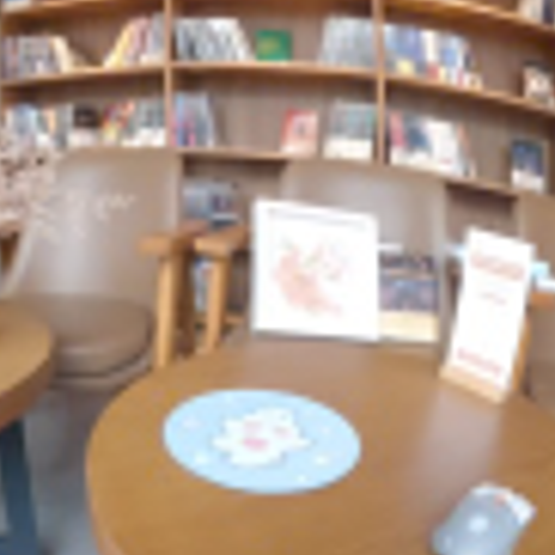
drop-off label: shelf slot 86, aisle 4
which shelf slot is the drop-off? slot 86
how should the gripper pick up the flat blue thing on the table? Lift it gently by one edge, since it looks thin and lies flat.
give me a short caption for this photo Cozy reading corner with wooden furniture
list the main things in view tables, chairs, bookshelves, books, round mat, white signs
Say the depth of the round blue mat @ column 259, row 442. 52.0 cm.
